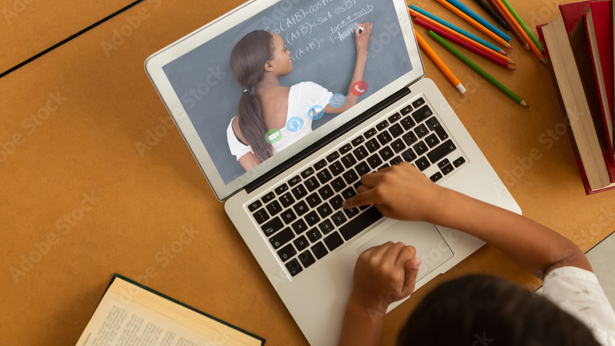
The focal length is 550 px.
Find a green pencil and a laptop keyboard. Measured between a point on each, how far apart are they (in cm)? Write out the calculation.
Green pencil: at (477, 68), depth ≈ 65.7 cm
Laptop keyboard: at (337, 180), depth ≈ 60.5 cm
Gap across the image ≈ 21.0 cm
Depth gap = 65.7 - 60.5 = 5.2 cm
Straight-line distance = √(gap across the image² + depth gap²) = √(21.0² + 5.2²) = 21.6 cm
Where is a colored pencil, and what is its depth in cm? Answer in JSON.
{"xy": [458, 12], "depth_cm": 67.2}
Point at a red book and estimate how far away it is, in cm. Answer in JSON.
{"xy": [587, 106], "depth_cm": 62.0}
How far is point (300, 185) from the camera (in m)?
0.600
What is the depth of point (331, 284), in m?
0.588
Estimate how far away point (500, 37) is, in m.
0.669
